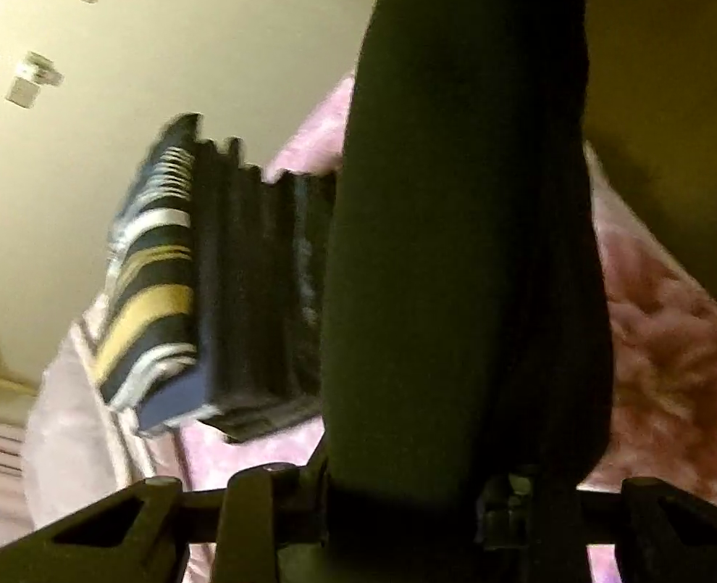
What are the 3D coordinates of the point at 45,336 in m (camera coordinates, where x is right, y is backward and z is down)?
(-1.322, -2.010, 0.163)

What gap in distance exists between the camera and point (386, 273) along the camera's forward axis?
0.10 m

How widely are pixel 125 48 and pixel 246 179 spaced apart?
3.609 feet

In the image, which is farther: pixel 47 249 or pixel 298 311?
pixel 47 249

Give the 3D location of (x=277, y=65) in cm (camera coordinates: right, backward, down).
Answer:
(-26.0, -158.5, -70.4)

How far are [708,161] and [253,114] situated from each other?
1326mm

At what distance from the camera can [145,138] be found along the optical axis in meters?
1.62

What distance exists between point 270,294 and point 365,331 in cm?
50.9

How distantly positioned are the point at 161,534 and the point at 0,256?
2.10 m

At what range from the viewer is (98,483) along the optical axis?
2.661 ft

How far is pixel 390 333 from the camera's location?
0.326ft

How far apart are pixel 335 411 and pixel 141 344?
494mm

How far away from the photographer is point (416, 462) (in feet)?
0.33

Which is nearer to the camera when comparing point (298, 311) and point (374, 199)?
point (374, 199)

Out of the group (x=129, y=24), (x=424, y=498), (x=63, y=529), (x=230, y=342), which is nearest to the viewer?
(x=63, y=529)

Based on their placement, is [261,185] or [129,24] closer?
[261,185]

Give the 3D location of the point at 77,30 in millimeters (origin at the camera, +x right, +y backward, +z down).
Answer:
(-834, -1310, -775)

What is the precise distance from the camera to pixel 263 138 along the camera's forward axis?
68.90 inches

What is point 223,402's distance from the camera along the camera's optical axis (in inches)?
20.71

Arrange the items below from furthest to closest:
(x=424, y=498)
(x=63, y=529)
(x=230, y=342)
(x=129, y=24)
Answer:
(x=129, y=24) → (x=230, y=342) → (x=424, y=498) → (x=63, y=529)

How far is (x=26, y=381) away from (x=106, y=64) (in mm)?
1498

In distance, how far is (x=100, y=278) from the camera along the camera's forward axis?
6.287ft

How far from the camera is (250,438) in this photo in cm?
75.5
